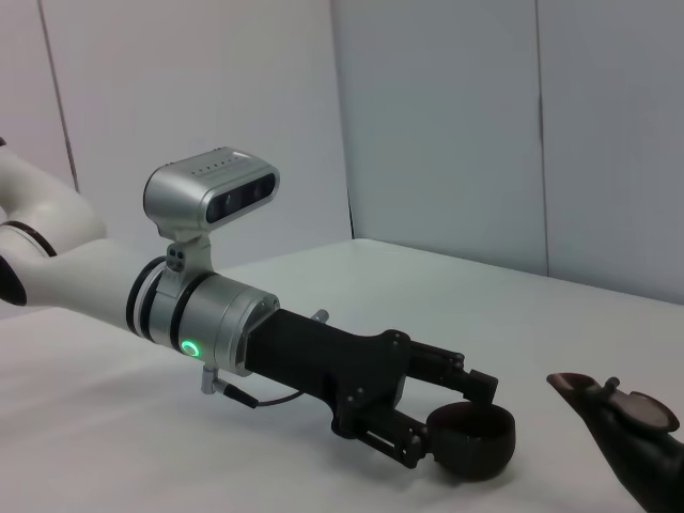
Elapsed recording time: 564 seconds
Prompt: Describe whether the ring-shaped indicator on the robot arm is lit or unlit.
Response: The ring-shaped indicator is lit.

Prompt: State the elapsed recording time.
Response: 564 seconds

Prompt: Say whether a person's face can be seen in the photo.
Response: No, it can't.

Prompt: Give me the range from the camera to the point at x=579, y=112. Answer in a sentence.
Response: The distance between the lens and the point at x=579, y=112 is 26.4 inches.

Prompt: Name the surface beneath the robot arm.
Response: A plain white tabletop

